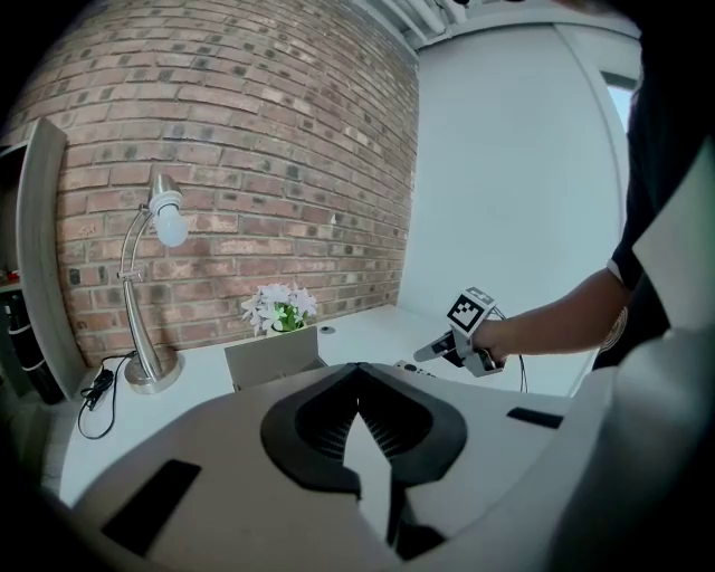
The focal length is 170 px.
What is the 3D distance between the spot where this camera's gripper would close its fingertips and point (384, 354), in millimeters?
439

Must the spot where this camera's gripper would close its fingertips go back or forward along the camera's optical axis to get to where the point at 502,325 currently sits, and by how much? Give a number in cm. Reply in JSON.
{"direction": "forward", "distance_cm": 13.0}

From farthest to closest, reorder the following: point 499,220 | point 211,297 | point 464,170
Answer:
point 464,170 → point 499,220 → point 211,297

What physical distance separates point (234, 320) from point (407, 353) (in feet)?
1.819

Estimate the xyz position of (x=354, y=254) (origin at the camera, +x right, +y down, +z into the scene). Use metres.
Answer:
(-0.004, -0.123, 0.704)

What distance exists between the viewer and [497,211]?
643mm

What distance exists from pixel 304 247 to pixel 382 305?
0.573 m

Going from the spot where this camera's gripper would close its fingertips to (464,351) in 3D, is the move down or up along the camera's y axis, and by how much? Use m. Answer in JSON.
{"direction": "down", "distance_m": 0.068}

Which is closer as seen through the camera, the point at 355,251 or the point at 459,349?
the point at 459,349

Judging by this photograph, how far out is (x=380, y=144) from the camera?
639 mm

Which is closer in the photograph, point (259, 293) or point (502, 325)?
point (502, 325)

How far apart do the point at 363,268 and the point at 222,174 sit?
619 mm

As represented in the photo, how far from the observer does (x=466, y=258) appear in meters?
0.770

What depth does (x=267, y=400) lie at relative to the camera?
55 mm

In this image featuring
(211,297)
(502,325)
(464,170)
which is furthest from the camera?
(464,170)

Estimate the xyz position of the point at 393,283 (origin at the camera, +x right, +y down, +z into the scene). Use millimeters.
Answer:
(221, -1, 965)

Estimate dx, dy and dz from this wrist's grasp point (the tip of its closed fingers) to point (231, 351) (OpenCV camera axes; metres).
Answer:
(-0.186, 0.045, 0.092)

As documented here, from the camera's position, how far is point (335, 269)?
65.5 centimetres

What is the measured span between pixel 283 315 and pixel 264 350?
0.137 m

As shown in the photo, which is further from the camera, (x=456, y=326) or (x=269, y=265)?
(x=269, y=265)

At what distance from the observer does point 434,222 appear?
853mm

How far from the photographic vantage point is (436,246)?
0.862m

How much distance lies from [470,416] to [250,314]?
527 millimetres

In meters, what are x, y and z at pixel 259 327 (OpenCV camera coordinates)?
(-0.240, 0.112, 0.382)

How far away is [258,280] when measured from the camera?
0.466 m

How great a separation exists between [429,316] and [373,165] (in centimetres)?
83.7

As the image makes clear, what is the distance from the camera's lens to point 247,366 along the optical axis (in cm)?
21.7
